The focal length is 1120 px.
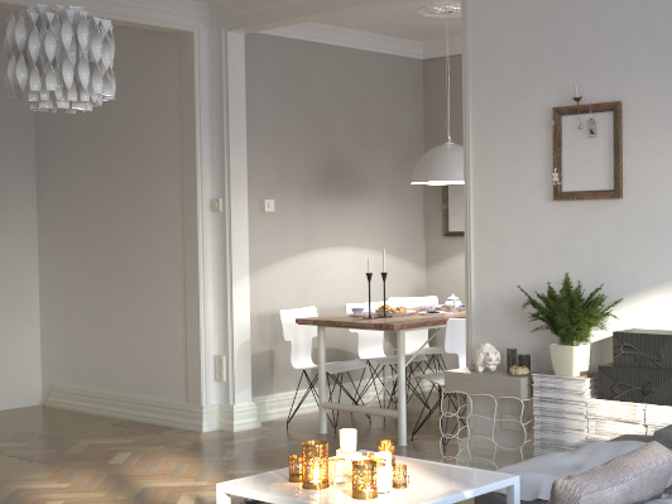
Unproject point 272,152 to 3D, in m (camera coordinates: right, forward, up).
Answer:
(-0.44, 7.88, 0.69)

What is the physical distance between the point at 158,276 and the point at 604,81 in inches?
142

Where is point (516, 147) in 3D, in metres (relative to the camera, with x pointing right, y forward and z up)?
(0.93, 5.77, 0.55)

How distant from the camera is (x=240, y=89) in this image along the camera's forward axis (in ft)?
24.5

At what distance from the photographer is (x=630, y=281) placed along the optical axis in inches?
209

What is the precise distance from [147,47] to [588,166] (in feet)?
11.7

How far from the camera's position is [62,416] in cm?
827

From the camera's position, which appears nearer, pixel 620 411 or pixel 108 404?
pixel 620 411

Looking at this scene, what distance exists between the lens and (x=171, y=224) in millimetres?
7653

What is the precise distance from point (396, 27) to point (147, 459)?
142 inches

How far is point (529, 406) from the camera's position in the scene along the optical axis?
5745 millimetres

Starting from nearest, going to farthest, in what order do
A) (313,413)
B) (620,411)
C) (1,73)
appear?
(620,411)
(313,413)
(1,73)

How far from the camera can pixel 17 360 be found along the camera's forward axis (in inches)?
343

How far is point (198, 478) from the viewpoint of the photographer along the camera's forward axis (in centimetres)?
604

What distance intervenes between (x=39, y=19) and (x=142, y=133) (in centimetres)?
401

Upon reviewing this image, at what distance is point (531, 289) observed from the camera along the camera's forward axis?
5.72 m

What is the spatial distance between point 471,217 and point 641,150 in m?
1.08

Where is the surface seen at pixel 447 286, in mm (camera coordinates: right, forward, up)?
(890, 8873, -271)

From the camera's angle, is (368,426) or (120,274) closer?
(368,426)

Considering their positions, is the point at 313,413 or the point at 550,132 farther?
the point at 313,413

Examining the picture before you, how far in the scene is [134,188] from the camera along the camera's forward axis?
7938 mm

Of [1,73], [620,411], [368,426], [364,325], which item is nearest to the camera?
[620,411]

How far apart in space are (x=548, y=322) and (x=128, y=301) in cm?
366
